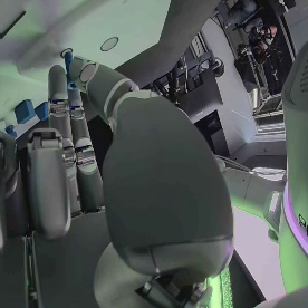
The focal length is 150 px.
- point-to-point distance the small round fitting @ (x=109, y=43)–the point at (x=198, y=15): 18.3 centimeters
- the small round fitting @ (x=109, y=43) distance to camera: 13.9 centimeters
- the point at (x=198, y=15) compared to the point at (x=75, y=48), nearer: the point at (x=75, y=48)
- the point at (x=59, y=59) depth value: 10.5 centimeters
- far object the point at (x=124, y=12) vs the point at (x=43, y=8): the point at (x=124, y=12)
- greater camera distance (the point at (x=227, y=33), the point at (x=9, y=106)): the point at (x=227, y=33)
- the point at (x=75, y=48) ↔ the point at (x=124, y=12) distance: 5.2 centimeters
